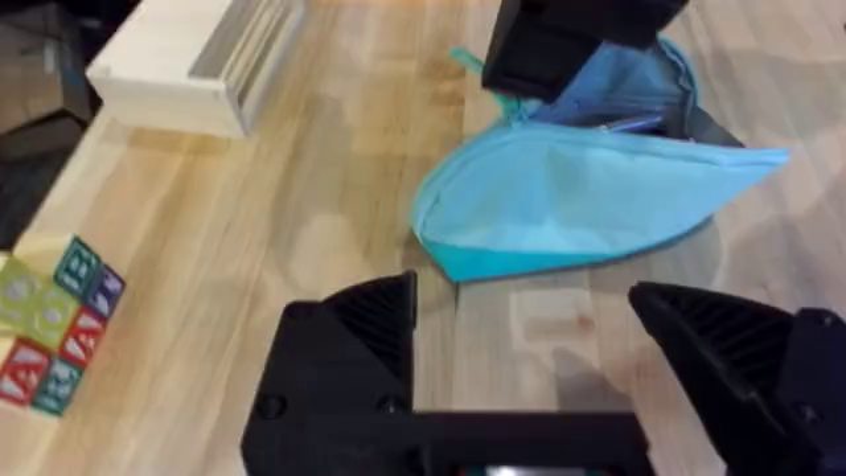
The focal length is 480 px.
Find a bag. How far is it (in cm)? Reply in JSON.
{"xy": [550, 196], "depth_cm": 29.1}
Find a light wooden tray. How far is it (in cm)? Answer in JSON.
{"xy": [183, 68], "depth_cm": 36.5}
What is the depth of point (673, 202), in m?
0.288
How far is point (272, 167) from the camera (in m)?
0.385
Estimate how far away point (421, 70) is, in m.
0.444
